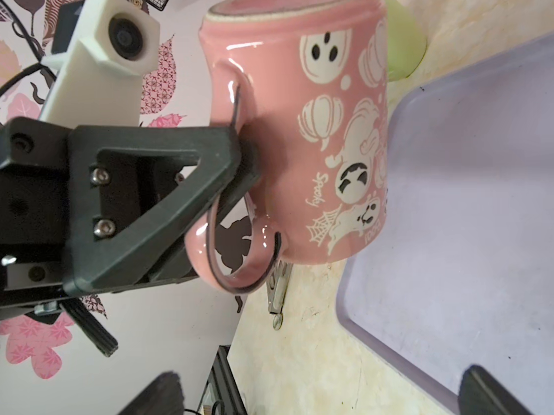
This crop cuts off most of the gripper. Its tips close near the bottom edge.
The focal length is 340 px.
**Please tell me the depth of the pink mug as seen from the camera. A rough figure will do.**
12 centimeters

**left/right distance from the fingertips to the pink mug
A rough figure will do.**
1 centimeter left

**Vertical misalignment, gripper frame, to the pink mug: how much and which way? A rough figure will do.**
8 centimeters up

